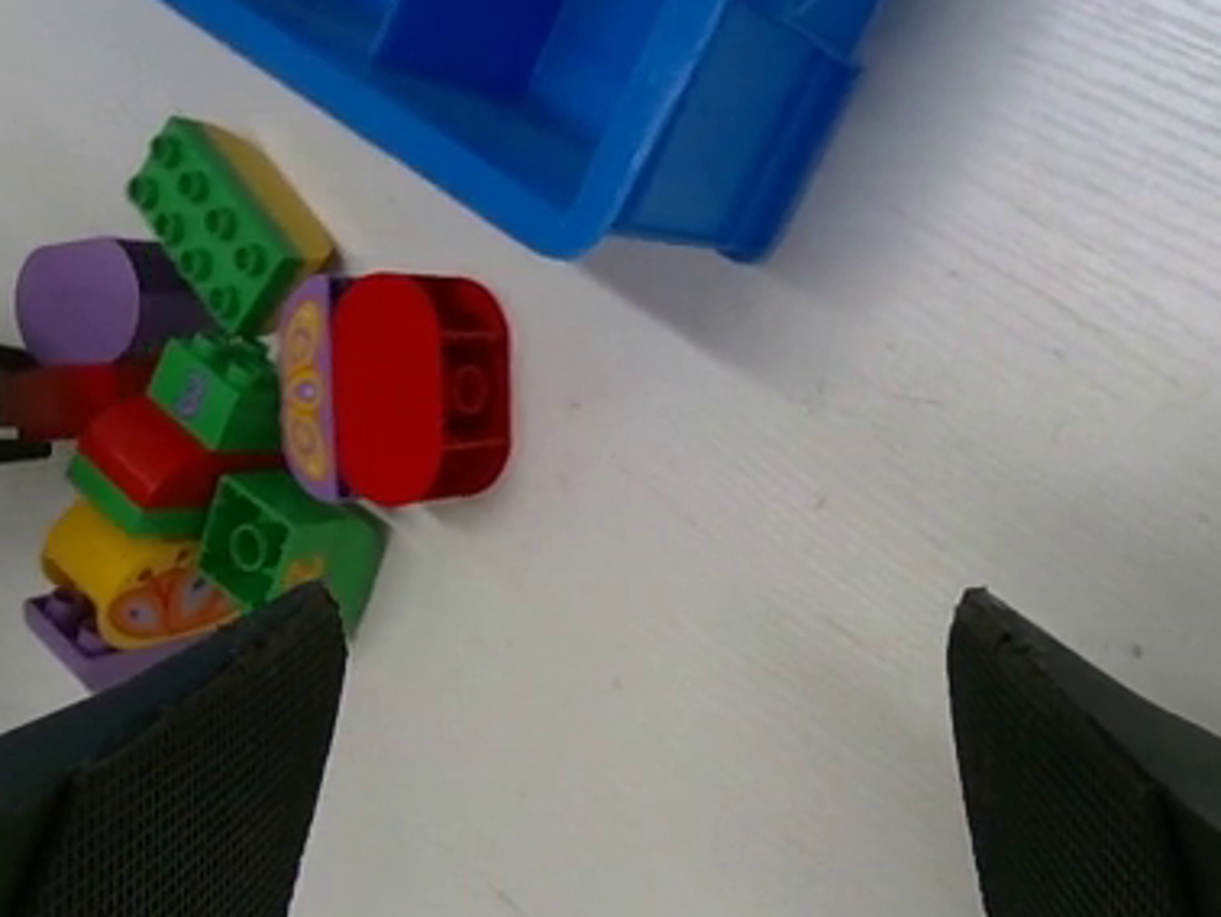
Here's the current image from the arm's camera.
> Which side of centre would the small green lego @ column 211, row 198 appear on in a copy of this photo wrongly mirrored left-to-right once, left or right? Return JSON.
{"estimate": "right"}
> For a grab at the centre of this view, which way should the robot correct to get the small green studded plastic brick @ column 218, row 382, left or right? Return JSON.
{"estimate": "left"}
